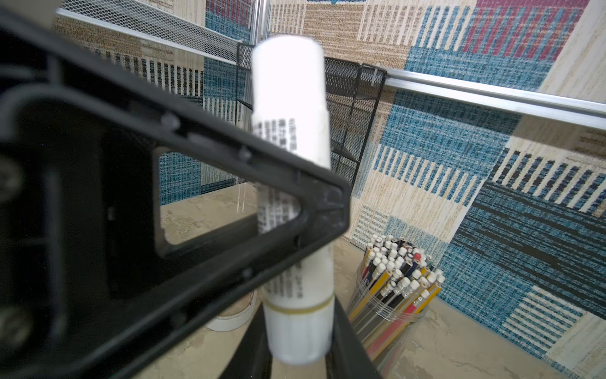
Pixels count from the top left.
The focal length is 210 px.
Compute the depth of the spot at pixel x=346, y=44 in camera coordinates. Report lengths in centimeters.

49.9 centimeters

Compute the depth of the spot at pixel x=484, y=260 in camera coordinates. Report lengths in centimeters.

43.3 centimeters

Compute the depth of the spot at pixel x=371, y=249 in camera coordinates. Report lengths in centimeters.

24.0 centimeters

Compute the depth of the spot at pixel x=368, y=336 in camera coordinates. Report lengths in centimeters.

24.8 centimeters

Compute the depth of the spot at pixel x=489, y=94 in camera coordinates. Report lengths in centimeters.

34.5 centimeters

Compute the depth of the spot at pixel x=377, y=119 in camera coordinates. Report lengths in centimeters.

50.1 centimeters

